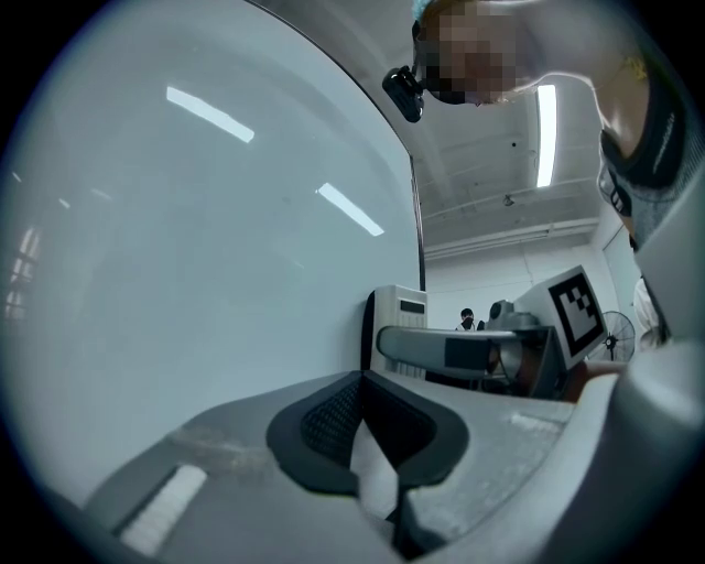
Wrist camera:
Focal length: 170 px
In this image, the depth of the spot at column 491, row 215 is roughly 2217 mm.
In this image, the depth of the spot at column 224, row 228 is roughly 98 mm.
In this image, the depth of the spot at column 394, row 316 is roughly 145 mm.
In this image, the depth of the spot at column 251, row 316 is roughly 105 mm.
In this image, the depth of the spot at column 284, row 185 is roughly 133 mm.
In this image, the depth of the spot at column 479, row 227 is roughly 2361 mm.
